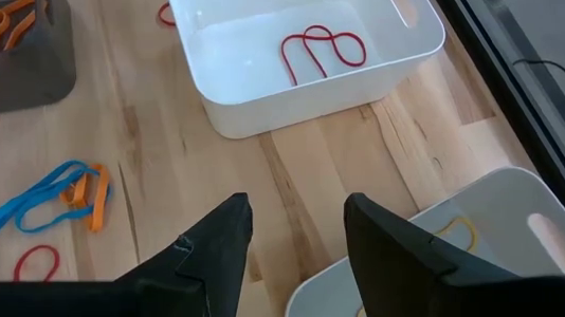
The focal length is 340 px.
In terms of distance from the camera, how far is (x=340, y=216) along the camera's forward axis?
29.2 cm

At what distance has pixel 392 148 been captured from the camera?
1.045 feet

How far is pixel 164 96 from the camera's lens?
309mm

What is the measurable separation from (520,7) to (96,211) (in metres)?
2.00

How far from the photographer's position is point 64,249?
0.26 meters

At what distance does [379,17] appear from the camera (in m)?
0.33

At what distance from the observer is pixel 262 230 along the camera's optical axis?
0.28 meters

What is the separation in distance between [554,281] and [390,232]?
3.9 cm

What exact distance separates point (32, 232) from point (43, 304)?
284 mm

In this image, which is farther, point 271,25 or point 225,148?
point 271,25

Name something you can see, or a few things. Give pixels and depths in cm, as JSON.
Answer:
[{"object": "light grey basket", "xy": [506, 227], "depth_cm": 26.9}]

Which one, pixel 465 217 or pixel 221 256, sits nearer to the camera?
pixel 221 256

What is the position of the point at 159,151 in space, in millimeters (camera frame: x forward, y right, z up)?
(291, -105, 6)

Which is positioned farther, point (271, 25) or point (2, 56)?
point (271, 25)

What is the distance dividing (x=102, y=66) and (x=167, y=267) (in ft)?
1.01

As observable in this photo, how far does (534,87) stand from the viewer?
1464mm

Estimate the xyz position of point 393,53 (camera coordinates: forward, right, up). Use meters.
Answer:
(0.322, 0.103, 0.098)

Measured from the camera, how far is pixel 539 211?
0.24 metres
